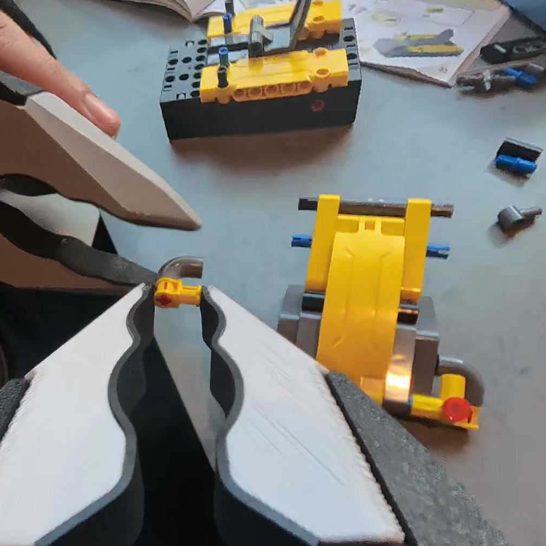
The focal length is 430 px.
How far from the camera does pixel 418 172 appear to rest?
0.24 m

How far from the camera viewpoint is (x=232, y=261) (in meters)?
0.21

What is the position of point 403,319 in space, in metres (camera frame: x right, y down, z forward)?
(0.045, 0.019, 0.170)

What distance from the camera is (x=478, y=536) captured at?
0.07 m

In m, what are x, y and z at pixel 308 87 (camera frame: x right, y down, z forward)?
(0.013, -0.089, 0.238)

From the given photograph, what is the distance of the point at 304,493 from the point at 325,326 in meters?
0.09

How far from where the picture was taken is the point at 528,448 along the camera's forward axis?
0.536 ft

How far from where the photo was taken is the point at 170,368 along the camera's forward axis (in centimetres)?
17.9

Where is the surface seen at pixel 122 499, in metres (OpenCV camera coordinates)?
(-0.024, 0.036, 0.061)

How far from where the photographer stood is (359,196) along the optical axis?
0.23 meters

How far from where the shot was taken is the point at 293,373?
98 millimetres

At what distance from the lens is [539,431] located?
6.58 inches

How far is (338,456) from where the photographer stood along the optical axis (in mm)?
77
